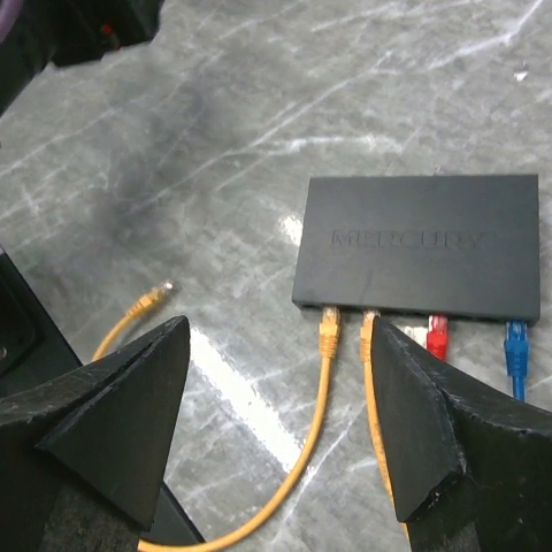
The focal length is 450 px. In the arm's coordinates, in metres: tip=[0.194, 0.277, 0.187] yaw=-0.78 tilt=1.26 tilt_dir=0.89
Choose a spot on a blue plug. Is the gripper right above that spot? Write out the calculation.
Blue plug: pixel (516, 342)
Going straight down, the gripper lands at: (367, 392)
Gap right in the image ≈ 0.095 m
Gap up in the image ≈ 0.025 m
Image right, in the arm's axes = (cos(yaw), sin(yaw)) = (cos(-0.78), sin(-0.78)) = (0.711, -0.703)
Image up, in the arm's axes = (-sin(yaw), cos(yaw)) = (0.703, 0.711)
Move = gap right * image right + gap up * image up = 0.095 * (0.711, -0.703) + 0.025 * (0.703, 0.711) = (0.085, -0.049) m
Target = tip + move = (0.194, 0.277) + (0.085, -0.049) = (0.279, 0.228) m
Distance to move = sqrt(0.085^2 + (-0.049)^2) = 0.098 m
Lined up (within 0.02 m)? 0.098 >= 0.02, so no
